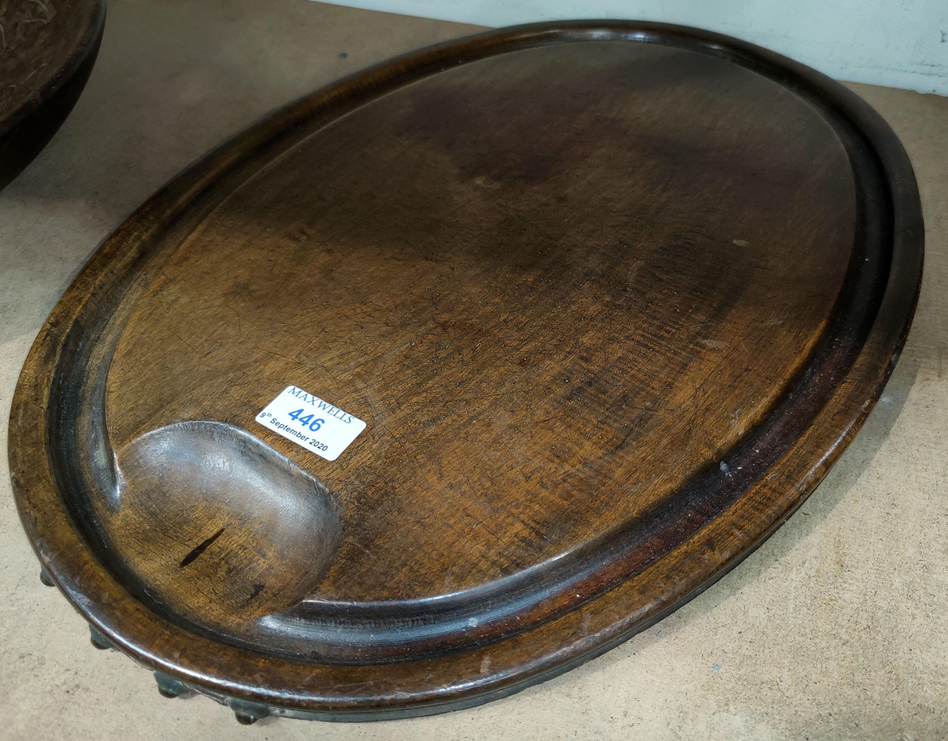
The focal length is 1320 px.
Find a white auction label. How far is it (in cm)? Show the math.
Pixel: (311, 422)
Edges: (266, 406), (355, 438)
Apparent size = sqrt((355 - 266)^2 + (438 - 406)^2) = 95 px
Actual size ≈ 3.9 cm
Distance from the camera = focal length * actual size / apparent size = 1320 * 3.9 / 95 = 54.2 cm
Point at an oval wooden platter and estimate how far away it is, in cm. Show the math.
Pixel: (481, 361)
Edges: (43, 560), (905, 168)
Apparent size = sqrt((905 - 43)^2 + (560 - 168)^2) = 947 px
Actual size ≈ 40.4 cm
Distance from the camera = focal length * actual size / apparent size = 1320 * 40.4 / 947 = 56.3 cm
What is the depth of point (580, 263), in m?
0.60
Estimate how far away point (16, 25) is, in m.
0.67
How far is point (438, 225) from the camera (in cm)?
62.8
